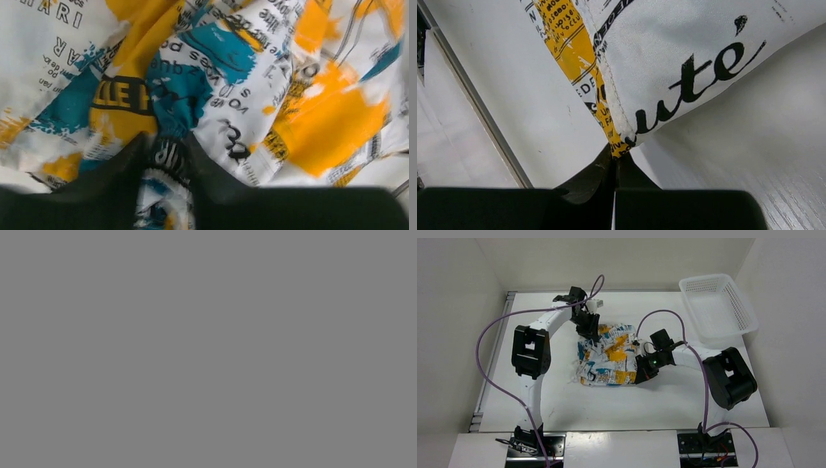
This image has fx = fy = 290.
The lateral move that lines the hand up with the shorts at (162, 214) is 0.1 cm left.
The distance between the lens and the shorts at (162, 214) is 14.8 cm.
